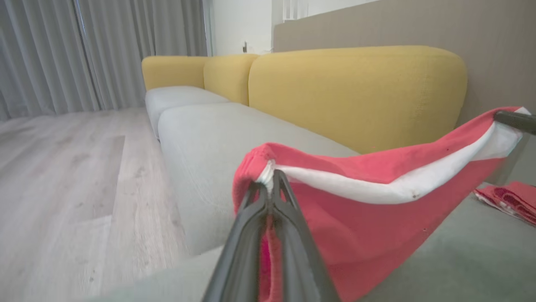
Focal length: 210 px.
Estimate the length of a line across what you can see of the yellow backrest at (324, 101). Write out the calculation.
True size ≈ 112.5 cm
Endpoints: (249, 104), (464, 96)
Size in pixels = √((464 - 249)² + (104 - 96)²) = 215 px
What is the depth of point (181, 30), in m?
2.918
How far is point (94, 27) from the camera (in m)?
2.418
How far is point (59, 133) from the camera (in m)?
1.847
